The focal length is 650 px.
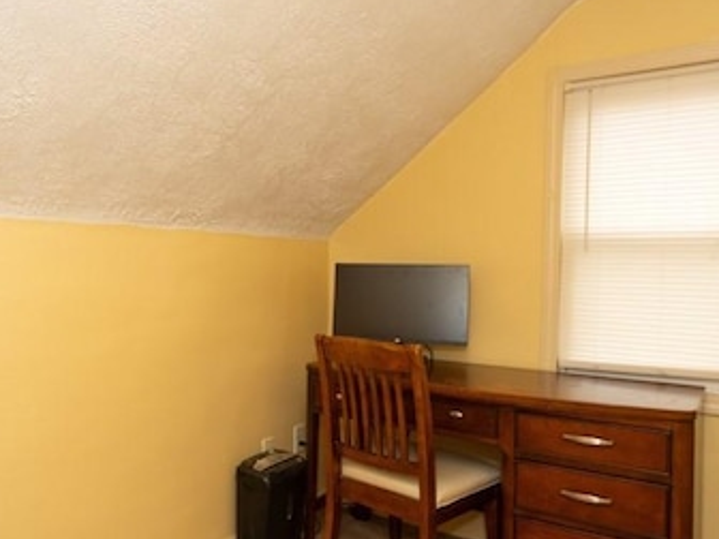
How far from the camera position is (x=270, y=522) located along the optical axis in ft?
8.04

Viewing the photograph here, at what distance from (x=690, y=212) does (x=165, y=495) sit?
2130 mm

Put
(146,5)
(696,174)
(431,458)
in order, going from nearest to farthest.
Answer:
1. (146,5)
2. (431,458)
3. (696,174)

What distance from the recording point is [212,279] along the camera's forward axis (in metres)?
2.45

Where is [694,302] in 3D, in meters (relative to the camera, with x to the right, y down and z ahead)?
(1.16, 0.12, 2.60)

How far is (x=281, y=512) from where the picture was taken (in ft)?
8.20

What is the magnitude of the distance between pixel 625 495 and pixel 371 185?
1.58 metres

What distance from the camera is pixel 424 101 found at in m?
2.68

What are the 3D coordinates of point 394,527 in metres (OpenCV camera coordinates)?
(0.13, 1.10, 2.82)

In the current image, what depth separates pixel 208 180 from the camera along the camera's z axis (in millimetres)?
2181

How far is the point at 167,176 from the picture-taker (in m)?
2.02

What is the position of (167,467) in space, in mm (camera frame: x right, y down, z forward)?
(-687, 708, 2232)

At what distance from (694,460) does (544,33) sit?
170 centimetres

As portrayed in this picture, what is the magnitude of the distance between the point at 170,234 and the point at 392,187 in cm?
120

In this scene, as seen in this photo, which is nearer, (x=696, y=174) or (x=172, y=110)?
(x=172, y=110)

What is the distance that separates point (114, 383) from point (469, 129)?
1835mm

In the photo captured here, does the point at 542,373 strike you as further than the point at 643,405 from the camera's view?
Yes

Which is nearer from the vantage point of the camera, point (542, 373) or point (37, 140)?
point (37, 140)

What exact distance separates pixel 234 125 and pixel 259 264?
0.83 metres

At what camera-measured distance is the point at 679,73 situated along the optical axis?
2639 mm

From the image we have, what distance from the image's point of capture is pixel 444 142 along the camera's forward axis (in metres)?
3.00

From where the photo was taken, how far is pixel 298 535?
8.58 ft

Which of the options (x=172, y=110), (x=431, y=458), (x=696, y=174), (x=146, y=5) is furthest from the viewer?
(x=696, y=174)
